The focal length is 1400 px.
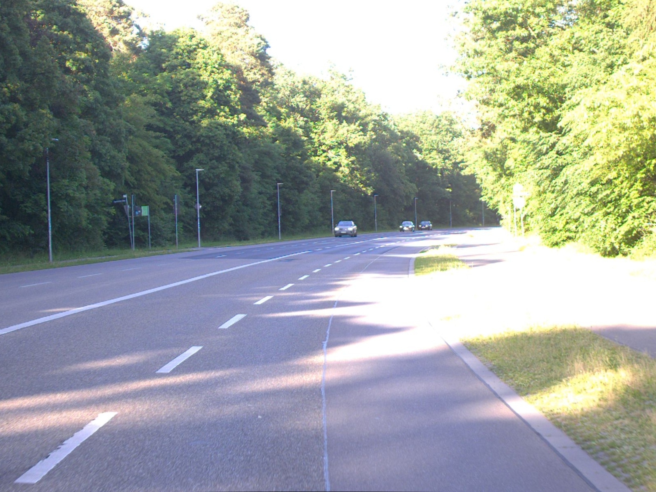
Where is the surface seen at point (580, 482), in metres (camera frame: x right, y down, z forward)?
(1.49, 1.39, 8.34)

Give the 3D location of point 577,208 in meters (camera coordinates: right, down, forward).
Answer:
(10.51, -1.58, 59.39)

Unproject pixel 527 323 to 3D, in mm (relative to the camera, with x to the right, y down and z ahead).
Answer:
(2836, 1095, 20019)

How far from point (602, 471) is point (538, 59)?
50859mm

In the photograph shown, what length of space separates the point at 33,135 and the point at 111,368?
39.4 metres

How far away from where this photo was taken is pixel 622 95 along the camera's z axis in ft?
134

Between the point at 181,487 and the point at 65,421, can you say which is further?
the point at 65,421

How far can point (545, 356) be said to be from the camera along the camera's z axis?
1555 centimetres

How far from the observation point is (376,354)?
53.5ft

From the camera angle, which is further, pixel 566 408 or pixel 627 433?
pixel 566 408

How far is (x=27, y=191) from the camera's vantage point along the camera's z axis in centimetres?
6217

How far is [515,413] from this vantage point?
11486 millimetres

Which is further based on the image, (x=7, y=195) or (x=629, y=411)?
(x=7, y=195)

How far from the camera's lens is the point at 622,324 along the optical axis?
20.3m

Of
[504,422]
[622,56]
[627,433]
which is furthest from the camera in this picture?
[622,56]

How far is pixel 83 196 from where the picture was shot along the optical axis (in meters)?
63.7

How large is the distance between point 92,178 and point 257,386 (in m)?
53.1

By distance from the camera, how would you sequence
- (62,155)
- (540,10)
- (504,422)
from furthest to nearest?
(62,155)
(540,10)
(504,422)

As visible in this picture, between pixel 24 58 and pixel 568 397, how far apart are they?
1718 inches

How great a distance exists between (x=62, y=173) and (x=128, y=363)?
158 ft

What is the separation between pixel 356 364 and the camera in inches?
598

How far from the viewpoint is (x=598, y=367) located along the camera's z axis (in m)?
14.3

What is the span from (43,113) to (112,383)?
42615mm
